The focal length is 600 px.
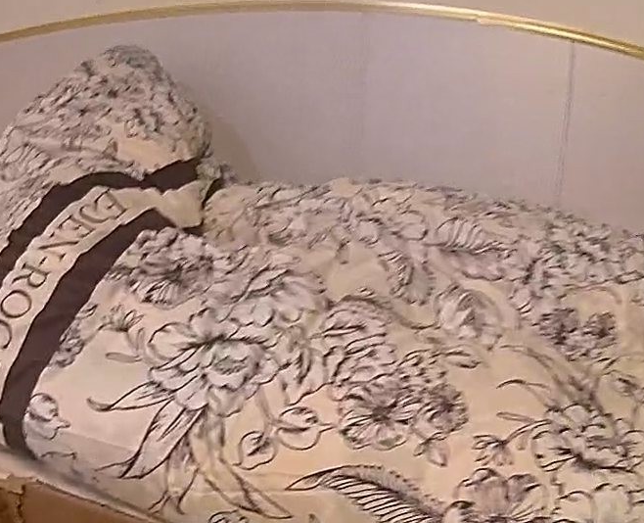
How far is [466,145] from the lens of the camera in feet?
3.732

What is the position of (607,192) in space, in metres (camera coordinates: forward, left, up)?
(1.079, -0.548, 0.163)

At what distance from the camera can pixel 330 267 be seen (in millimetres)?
647

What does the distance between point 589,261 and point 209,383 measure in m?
0.496

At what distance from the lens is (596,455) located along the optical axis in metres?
0.500

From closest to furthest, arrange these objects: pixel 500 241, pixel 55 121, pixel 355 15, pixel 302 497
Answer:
pixel 302 497 < pixel 500 241 < pixel 55 121 < pixel 355 15

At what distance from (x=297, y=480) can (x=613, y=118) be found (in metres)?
0.935

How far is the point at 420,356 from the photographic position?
0.558 m

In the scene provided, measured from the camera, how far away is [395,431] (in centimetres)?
50.0

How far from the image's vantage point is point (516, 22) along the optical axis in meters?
1.052

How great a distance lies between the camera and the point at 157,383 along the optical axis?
51.2cm

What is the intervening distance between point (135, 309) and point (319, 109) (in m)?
0.756

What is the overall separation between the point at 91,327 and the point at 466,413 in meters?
0.356

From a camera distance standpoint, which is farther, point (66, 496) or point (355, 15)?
point (355, 15)

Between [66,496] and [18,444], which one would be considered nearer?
[66,496]

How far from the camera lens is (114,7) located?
49.48 inches

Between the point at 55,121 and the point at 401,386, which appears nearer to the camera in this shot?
the point at 401,386

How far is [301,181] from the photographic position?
4.087 ft

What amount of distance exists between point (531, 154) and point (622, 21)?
0.340 m

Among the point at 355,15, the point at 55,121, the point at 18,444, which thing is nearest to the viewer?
the point at 18,444

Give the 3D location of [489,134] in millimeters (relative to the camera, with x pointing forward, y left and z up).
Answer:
(1122, -322, 254)

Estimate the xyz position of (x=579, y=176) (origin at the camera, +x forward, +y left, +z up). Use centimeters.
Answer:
(108.9, -49.3, 18.6)

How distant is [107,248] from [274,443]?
0.894 feet
